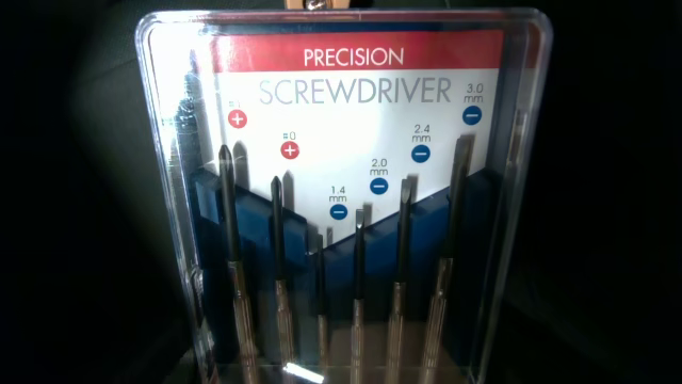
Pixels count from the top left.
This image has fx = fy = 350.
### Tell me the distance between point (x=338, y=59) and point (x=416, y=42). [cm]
Around 1.7 cm, point to point.

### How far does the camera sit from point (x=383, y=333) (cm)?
Depth: 9.1 cm.

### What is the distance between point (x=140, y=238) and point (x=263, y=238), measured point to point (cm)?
~8.3 cm

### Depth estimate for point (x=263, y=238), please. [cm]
8.3 cm, roughly.

